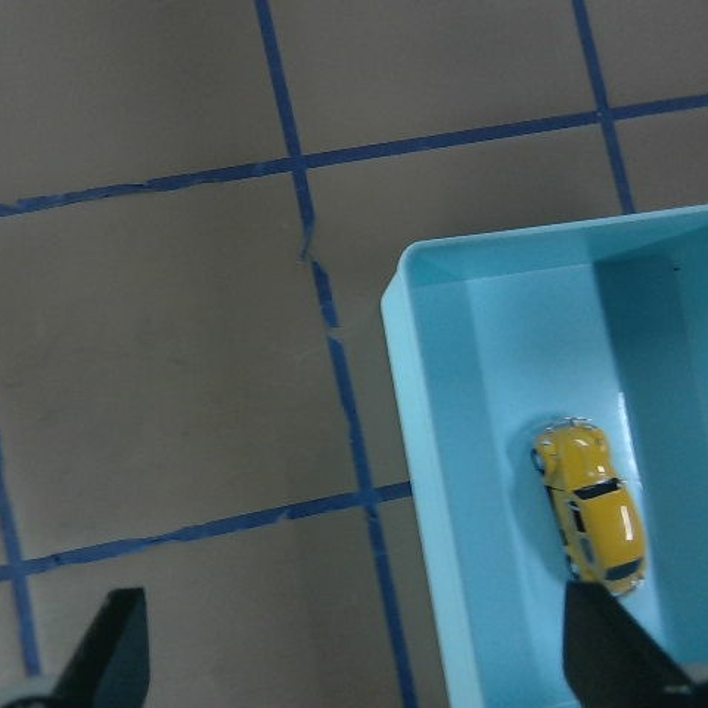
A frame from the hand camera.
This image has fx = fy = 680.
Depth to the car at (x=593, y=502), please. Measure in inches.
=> 17.2
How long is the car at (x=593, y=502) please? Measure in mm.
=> 118
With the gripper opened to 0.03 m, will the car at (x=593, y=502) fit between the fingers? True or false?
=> false
